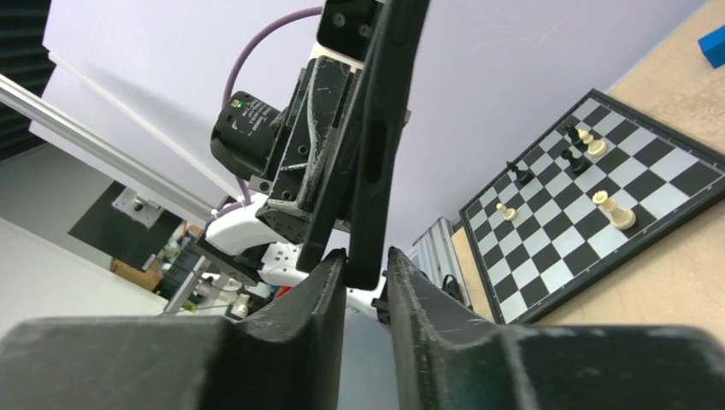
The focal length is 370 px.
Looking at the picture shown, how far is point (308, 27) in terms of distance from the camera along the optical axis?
26.70 inches

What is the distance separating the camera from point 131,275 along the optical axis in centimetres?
277.0

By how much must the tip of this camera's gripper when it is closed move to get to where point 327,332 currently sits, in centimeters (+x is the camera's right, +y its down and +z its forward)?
(-0.7, 0.1, -6.7)

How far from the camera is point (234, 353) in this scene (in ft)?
0.117

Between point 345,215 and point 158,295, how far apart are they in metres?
3.176

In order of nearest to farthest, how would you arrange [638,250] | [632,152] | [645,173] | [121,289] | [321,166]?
1. [321,166]
2. [638,250]
3. [645,173]
4. [632,152]
5. [121,289]

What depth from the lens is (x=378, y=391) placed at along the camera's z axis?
0.662 metres

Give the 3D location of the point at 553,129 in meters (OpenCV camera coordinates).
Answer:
(0.321, -0.141, 0.643)

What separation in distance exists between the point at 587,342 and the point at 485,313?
1.870ft

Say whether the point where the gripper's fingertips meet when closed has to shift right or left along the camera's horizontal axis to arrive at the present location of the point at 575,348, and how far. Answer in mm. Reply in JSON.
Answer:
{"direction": "right", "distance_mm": 20}

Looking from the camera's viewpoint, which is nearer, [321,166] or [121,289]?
[321,166]

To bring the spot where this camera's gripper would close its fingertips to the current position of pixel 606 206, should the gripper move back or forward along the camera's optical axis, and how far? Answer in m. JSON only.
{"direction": "forward", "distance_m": 0.267}

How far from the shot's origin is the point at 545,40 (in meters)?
0.617

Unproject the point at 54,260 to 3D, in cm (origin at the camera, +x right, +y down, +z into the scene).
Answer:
(-217.8, 35.2, 253.3)

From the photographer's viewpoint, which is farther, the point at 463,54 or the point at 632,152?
the point at 463,54

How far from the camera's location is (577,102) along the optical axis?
2.068ft

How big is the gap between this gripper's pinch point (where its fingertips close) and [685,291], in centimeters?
38.0

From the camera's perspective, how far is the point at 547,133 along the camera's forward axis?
0.651 m

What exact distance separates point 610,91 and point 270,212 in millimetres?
588

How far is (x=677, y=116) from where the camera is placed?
478 millimetres

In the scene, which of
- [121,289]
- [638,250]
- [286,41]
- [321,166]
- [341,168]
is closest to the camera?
[341,168]

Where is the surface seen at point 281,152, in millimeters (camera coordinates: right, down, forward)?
(-58, -38, 245)

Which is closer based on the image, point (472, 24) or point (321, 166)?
point (321, 166)

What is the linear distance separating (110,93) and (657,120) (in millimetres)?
1061

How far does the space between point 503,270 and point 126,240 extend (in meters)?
1.064

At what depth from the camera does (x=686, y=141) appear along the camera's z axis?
42.4 cm

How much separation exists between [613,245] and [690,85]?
0.260 m
